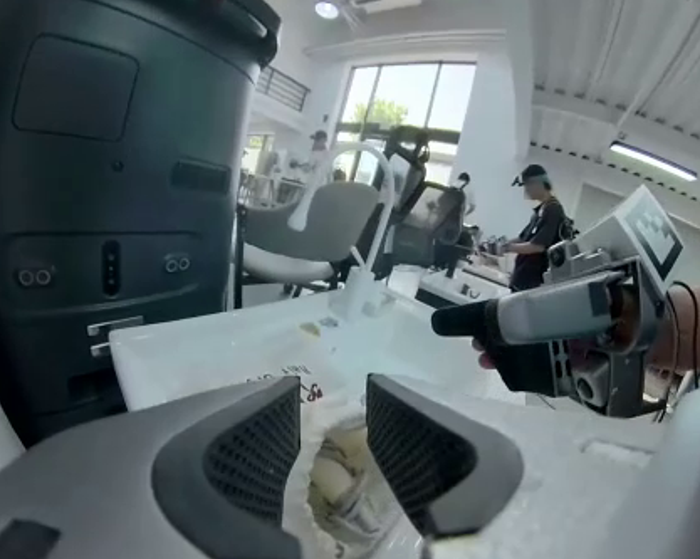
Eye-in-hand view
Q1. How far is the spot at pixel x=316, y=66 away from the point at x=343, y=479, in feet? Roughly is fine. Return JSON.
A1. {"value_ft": 26}

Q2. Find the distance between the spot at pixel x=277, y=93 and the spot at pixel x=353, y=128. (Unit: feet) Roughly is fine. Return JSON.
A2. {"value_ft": 7}

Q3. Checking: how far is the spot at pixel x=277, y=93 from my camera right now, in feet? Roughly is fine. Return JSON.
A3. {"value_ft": 17}

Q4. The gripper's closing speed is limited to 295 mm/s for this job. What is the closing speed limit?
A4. The closing speed limit is 295 mm/s.

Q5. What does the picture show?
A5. A gripper's two dark jaws are in front of a white sink with a tall faucet, with another hand-held gripper at the right and people working in a bright, high-ceilinged room behind.

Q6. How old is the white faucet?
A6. The photo can't show how old the faucet is.

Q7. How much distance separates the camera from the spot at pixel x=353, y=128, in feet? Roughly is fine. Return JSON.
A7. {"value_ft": 18}

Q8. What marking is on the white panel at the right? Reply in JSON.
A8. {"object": "white panel", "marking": "black square marker with a blocky pattern"}

